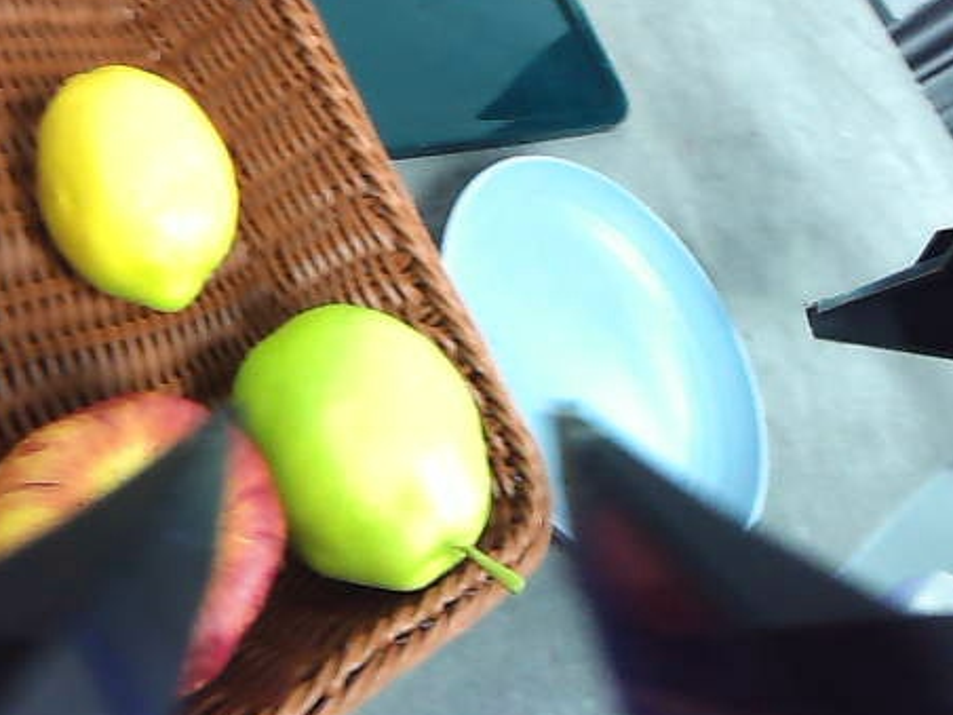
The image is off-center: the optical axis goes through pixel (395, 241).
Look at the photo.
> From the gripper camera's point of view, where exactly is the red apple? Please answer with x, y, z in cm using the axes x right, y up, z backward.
(-7.2, -4.9, -21.3)
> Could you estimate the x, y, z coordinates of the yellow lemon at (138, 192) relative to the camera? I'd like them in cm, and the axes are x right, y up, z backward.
(-7.4, 1.4, -27.4)
